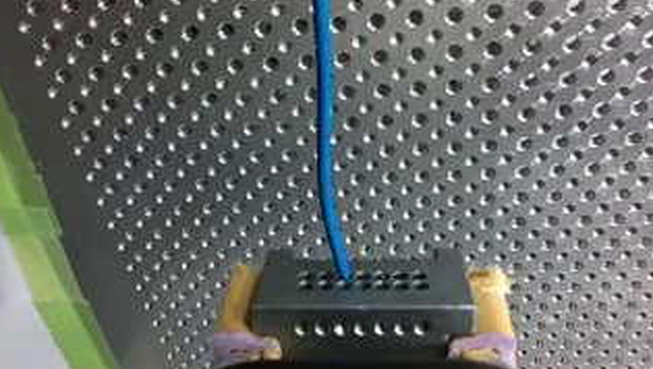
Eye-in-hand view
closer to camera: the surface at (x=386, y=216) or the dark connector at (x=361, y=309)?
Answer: dark connector at (x=361, y=309)
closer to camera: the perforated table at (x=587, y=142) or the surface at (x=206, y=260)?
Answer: perforated table at (x=587, y=142)
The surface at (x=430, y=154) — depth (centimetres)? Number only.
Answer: 37.0
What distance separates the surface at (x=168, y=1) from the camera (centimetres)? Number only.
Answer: 33.1
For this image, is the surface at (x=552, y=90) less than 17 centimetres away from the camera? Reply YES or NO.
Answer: NO.
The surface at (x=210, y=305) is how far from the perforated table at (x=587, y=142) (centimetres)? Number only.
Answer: 28.9
